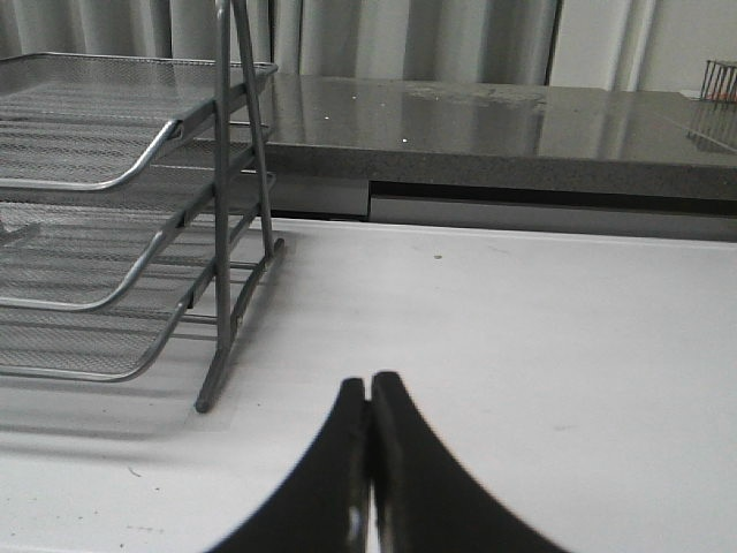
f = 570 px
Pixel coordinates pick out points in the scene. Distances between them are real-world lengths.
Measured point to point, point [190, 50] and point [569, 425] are 1151 mm apart.
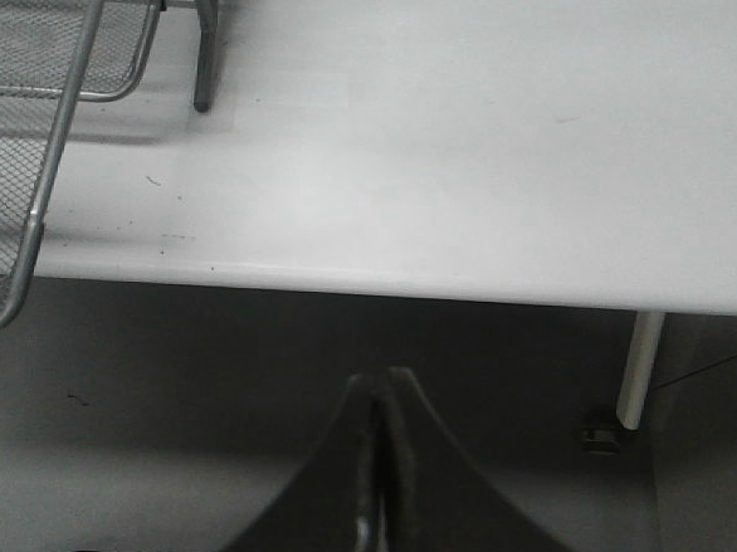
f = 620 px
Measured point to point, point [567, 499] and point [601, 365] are 220 mm apart.
